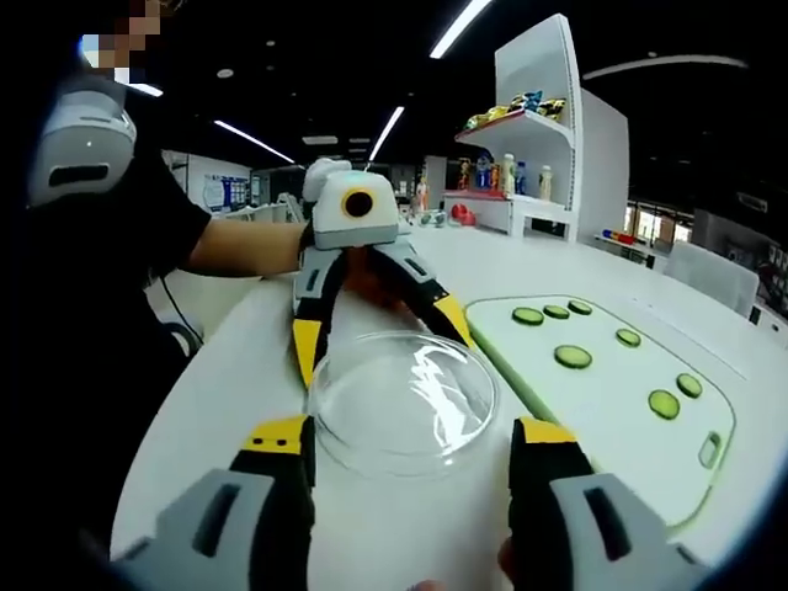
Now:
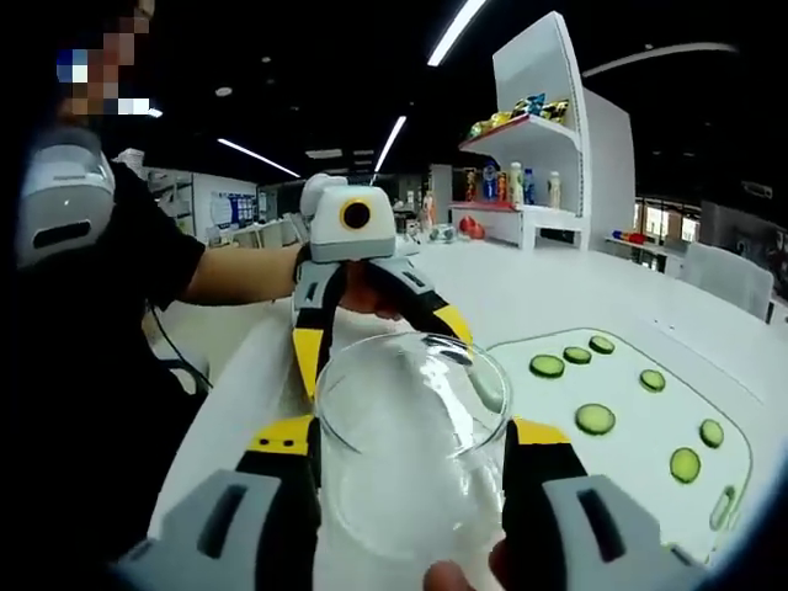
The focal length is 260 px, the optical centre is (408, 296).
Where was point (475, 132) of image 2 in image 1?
[472, 124]
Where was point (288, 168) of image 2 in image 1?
[283, 153]
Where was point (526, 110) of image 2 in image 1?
[522, 105]
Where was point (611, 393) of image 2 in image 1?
[588, 341]
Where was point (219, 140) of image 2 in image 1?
[216, 123]
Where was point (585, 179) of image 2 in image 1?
[576, 174]
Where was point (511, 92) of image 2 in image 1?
[509, 88]
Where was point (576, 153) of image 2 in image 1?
[569, 149]
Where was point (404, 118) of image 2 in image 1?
[402, 109]
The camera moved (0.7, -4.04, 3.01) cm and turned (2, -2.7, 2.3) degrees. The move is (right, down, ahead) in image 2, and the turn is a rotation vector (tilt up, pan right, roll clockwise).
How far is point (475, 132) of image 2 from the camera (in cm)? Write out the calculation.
In image 1: (472, 124)
Lens distortion: too large to triangulate
Depth by eye: about 121.5 cm
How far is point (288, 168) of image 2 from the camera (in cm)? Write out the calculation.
In image 1: (283, 153)
Lens distortion: too large to triangulate
Depth by eye: about 592.2 cm
